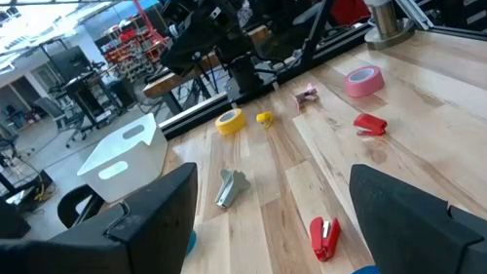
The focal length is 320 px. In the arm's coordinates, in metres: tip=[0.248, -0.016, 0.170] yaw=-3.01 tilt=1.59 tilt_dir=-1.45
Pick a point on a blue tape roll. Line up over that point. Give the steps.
Blue tape roll: pixel (367, 270)
Going straight down, the gripper lands: below the image
Offset right in the image ≈ 0.014 m
Offset up in the image ≈ 0.087 m
Image right, in the arm's axes = (cos(yaw), sin(yaw)) = (cos(-3.01), sin(-3.01)) = (-0.991, -0.131)
Image up, in the arm's axes = (-sin(yaw), cos(yaw)) = (0.131, -0.991)
Move = offset right × image right + offset up × image up = 0.014 × (-0.991, -0.131) + 0.087 × (0.131, -0.991) = (-0.002, -0.088) m
Goal = tip + move = (0.248, -0.016) + (-0.002, -0.088) = (0.246, -0.104) m
Length of the move = √((-0.002)² + (-0.088)²) = 0.088 m
Lined up to begin with (within 0.02 m)? 0.088 ≥ 0.02, so no
